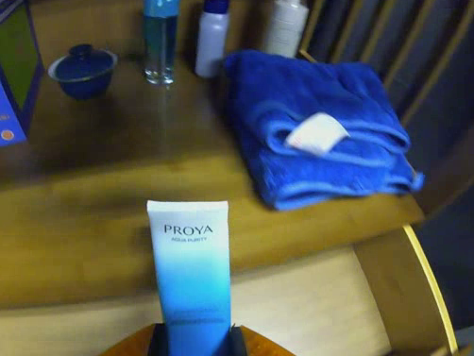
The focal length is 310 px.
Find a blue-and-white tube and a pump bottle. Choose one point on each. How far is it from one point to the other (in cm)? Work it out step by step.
Blue-and-white tube: pixel (191, 292), depth ~ 14.0 cm
Pump bottle: pixel (287, 13), depth ~ 27.4 cm
Difference in the image plane ~ 31.5 cm
Depth difference = 27.4 - 14.0 = 13.4 cm
Distance = sqrt(difference in the image plane**2 + depth difference**2) = sqrt(31.5**2 + 13.4**2) = 34.2 cm
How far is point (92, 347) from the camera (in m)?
0.28
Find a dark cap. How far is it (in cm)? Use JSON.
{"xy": [217, 1], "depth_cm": 25.6}
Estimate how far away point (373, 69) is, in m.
0.28
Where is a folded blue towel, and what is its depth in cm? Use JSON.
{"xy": [314, 127], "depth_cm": 22.0}
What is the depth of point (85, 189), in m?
0.25
